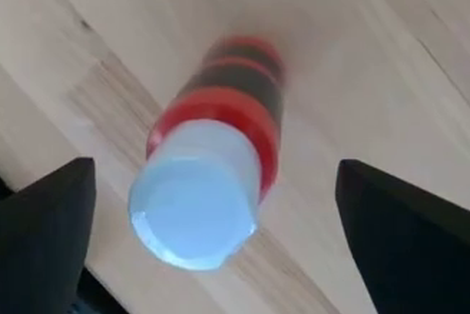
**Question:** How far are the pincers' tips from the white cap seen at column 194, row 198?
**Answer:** 1.7 cm.

